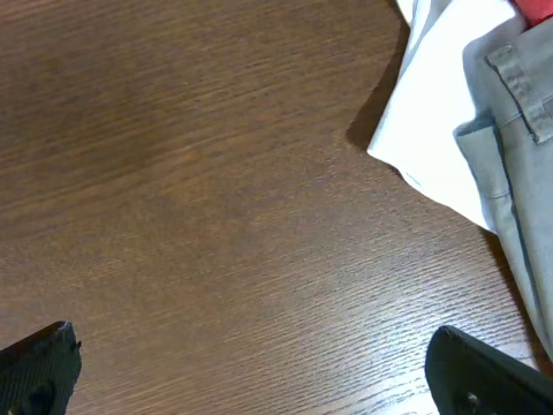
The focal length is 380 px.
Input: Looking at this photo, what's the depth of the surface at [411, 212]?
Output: About 213 mm.
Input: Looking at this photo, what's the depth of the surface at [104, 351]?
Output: About 194 mm.
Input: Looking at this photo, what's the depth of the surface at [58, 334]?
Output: About 82 mm.
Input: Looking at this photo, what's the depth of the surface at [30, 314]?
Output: About 188 mm.
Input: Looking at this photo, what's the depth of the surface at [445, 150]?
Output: About 205 mm.
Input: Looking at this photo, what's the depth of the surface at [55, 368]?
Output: About 81 mm.
